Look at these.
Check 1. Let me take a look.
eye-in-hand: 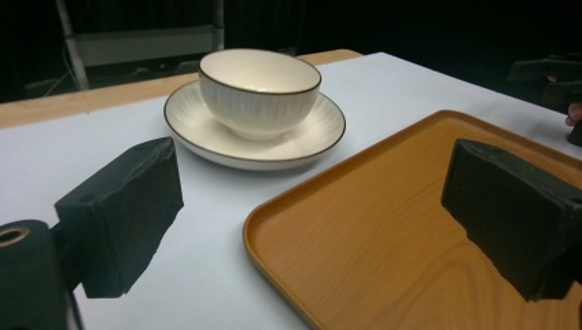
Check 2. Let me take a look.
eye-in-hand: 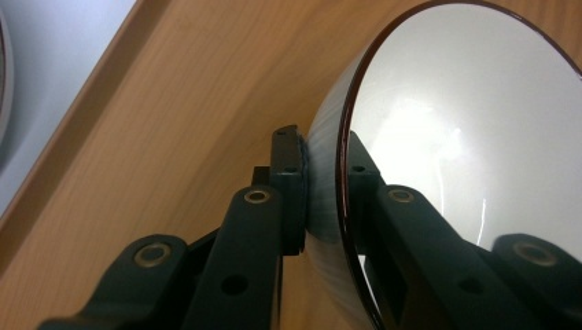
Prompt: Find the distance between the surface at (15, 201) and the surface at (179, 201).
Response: Around 6.9 centimetres

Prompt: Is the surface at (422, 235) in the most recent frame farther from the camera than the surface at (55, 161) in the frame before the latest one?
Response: Nope

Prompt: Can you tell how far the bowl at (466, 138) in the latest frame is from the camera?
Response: Around 14.5 centimetres

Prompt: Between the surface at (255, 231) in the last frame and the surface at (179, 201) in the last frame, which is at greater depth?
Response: The surface at (179, 201) in the last frame

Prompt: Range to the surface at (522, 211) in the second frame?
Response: Around 13.8 centimetres

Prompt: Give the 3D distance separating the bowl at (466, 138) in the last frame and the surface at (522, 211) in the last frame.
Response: Around 4.2 centimetres

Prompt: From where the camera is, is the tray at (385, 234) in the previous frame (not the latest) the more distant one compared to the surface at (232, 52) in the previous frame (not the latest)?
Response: Nope

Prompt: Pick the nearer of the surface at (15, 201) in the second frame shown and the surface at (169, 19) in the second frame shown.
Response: The surface at (15, 201) in the second frame shown

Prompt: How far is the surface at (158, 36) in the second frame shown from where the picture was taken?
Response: Around 15.4 centimetres

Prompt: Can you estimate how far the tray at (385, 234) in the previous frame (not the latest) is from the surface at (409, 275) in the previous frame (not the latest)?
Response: Around 3.6 centimetres

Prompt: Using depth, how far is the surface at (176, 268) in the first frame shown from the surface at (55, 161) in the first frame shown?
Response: Around 15.7 centimetres

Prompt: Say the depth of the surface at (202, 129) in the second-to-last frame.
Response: Around 30.6 centimetres

